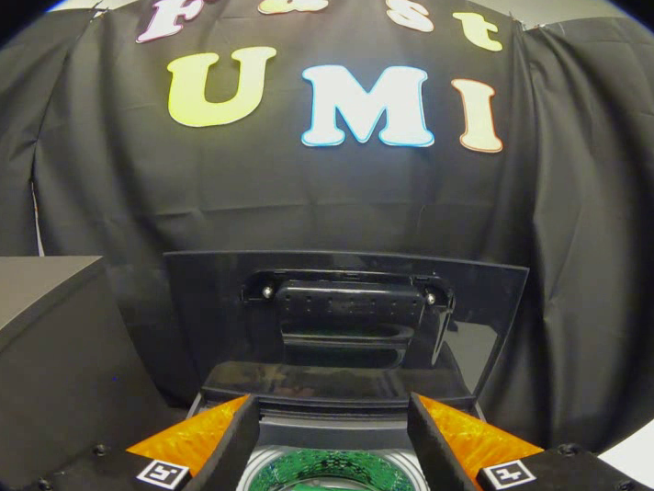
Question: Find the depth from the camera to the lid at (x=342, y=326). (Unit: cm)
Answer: Close to 28 centimeters.

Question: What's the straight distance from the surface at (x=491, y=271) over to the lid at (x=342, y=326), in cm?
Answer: I'd say 16 centimeters.

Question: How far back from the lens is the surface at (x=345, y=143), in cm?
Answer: 76 centimeters.

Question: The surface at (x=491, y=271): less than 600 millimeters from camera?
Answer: yes

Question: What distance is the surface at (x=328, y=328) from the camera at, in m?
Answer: About 0.28 meters from the camera.

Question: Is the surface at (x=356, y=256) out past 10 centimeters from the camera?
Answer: yes

